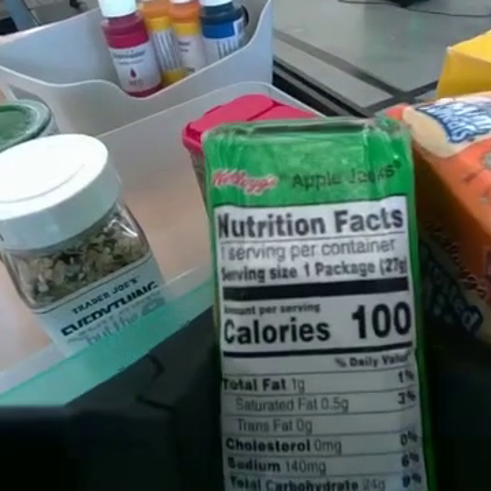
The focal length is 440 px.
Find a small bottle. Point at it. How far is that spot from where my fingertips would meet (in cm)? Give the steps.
Where the fingertips would meet: pixel (317, 317), depth ~ 10.9 cm
Small bottle: pixel (132, 53), depth ~ 35.9 cm
Forward = object depth - fingertip depth = 35.9 - 10.9 = 25.0 cm
Right of the fingertips ~ -12.6 cm
Down from the fingertips ~ -17.2 cm
Total distance = sqrt(forward**2 + right**2 + down**2) = sqrt(25.0**2 + (-12.6)**2 + (-17.2)**2) = 32.9 cm
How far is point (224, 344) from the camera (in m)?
0.07
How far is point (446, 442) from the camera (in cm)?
7.8
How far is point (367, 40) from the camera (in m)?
2.78
